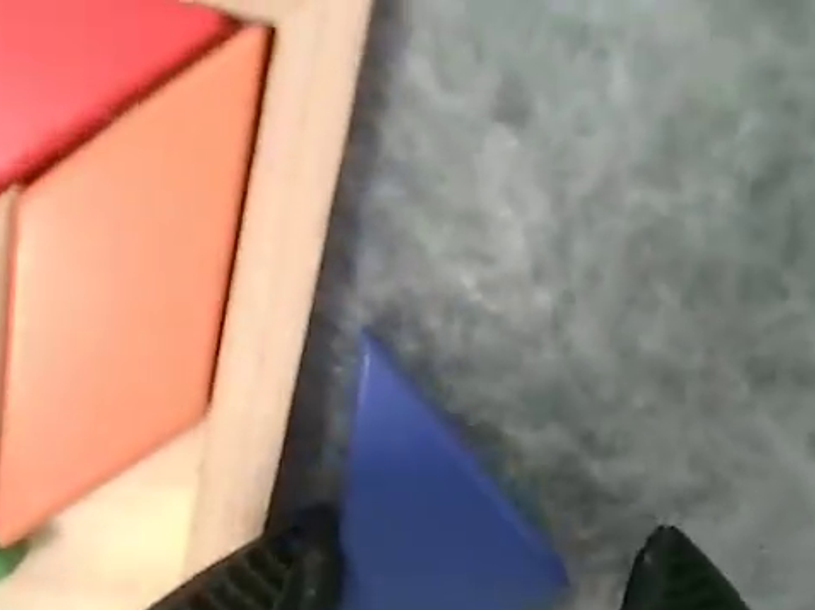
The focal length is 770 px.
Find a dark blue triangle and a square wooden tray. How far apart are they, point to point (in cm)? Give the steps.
Dark blue triangle: pixel (417, 515), depth ≈ 10.9 cm
Square wooden tray: pixel (281, 308), depth ≈ 9.8 cm
Gap across the image ≈ 3.3 cm
Depth gap = 10.9 - 9.8 = 1.1 cm
Total distance = √(gap across the image² + depth gap²) = √(3.3² + 1.1²) = 3.5 cm
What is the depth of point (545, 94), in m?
0.10
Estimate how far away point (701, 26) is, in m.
0.10
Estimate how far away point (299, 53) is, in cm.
8.9
